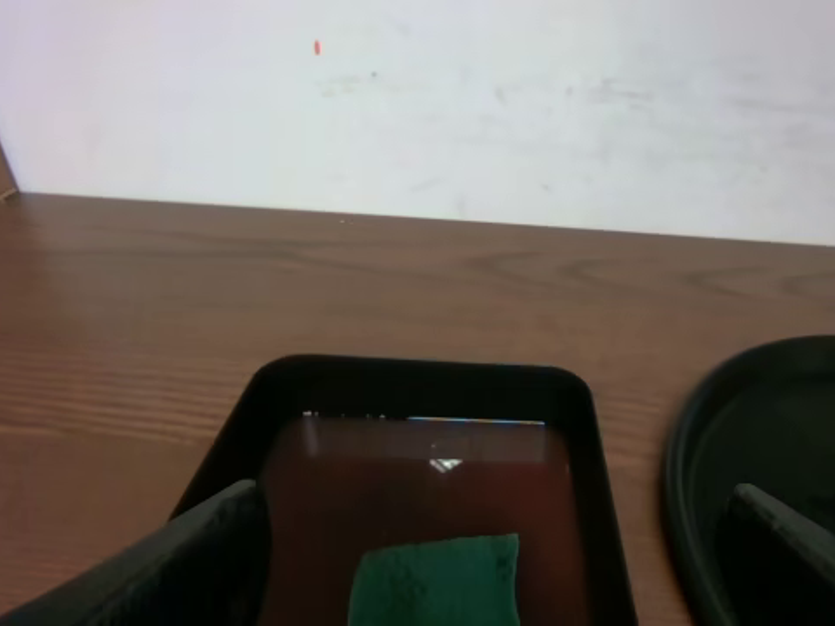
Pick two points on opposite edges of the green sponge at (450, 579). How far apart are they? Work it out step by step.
Real size ≈ 6.4 cm
Edges: (354, 579), (515, 579)
Size in the image = 515 - 354 = 161 px
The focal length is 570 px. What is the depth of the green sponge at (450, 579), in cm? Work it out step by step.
Distance from the camera = focal length * real size / size in the image = 570 * 6.4 / 161 = 22.7 cm
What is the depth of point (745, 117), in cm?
53.7
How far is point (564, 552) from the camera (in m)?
0.27
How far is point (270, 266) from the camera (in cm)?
49.3
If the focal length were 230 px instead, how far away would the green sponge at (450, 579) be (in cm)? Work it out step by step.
Distance from the camera = focal length * real size / size in the image = 230 * 6.4 / 161 = 9.1 cm
